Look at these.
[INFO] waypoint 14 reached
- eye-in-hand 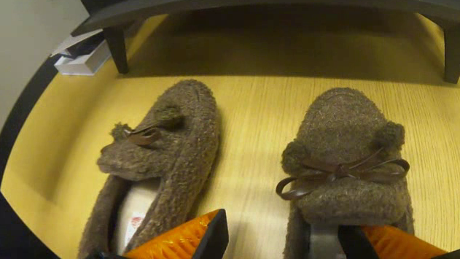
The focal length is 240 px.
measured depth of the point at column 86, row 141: 0.271 metres
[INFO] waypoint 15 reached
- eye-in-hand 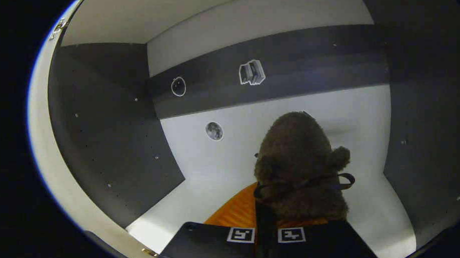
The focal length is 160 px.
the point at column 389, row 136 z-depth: 0.172 metres
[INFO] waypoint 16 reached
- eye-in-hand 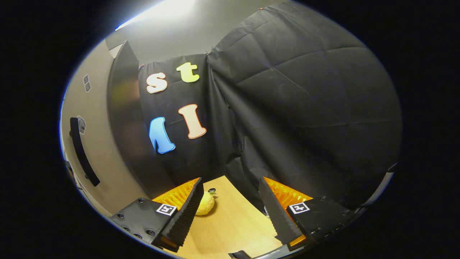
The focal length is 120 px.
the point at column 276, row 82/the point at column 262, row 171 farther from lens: The point at column 262, row 171
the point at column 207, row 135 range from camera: 0.979 metres
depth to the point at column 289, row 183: 0.577 metres
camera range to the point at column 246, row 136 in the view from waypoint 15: 0.292 metres
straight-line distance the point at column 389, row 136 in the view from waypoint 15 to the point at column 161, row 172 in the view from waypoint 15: 0.497 metres
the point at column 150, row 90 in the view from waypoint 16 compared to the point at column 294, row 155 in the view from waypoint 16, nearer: The point at column 294, row 155 in the view from waypoint 16
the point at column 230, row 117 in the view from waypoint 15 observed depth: 0.292 metres
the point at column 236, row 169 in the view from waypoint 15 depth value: 0.332 metres
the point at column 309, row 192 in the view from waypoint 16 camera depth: 0.463 metres
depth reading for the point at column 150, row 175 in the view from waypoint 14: 0.150 metres
